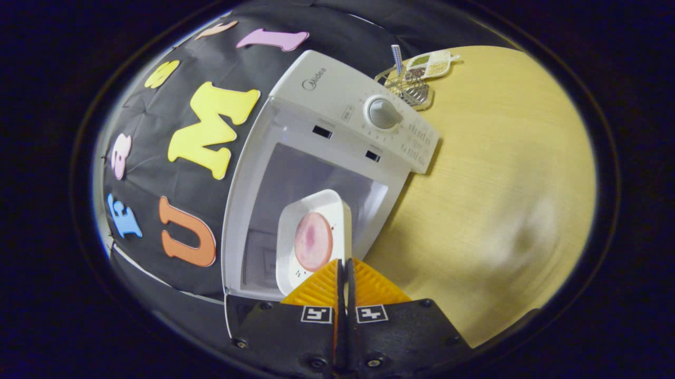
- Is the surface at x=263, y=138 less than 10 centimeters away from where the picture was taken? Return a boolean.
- false
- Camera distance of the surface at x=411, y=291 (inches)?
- About 7.5 inches from the camera.
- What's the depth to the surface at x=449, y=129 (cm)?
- Its depth is about 22.0 centimeters.
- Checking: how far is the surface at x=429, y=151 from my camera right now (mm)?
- Somewhere near 218 millimeters.
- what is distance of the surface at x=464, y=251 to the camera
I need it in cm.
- Roughly 15.4 centimeters.
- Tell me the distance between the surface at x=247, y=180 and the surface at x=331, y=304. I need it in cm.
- 15.7 centimeters
